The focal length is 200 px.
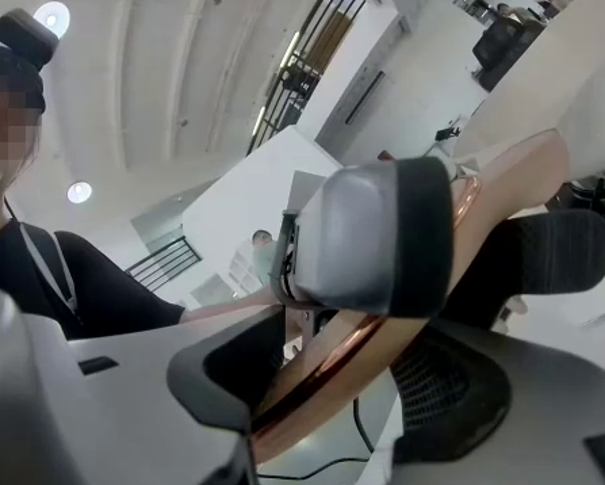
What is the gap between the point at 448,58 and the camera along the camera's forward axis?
2.07 m

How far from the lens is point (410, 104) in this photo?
9.377ft

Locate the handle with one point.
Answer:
(496,199)

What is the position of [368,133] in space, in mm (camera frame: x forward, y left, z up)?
(3563, -1294, 2170)

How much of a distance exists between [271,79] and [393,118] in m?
4.46

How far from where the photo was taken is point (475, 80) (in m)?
2.02

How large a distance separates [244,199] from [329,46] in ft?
9.01

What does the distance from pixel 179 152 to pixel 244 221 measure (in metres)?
4.78

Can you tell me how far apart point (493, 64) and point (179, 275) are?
574.4 cm

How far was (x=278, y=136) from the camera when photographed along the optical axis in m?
1.92

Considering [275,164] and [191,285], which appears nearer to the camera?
[275,164]

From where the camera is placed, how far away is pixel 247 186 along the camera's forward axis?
253.5 cm

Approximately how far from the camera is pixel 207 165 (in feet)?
20.52

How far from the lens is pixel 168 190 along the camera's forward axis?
5.26 meters

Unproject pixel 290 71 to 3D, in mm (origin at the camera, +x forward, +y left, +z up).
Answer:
(2881, 319, 2983)

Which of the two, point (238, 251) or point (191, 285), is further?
point (191, 285)

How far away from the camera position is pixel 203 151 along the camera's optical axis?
20.808 ft

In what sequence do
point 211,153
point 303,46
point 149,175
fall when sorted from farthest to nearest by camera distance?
1. point 211,153
2. point 149,175
3. point 303,46
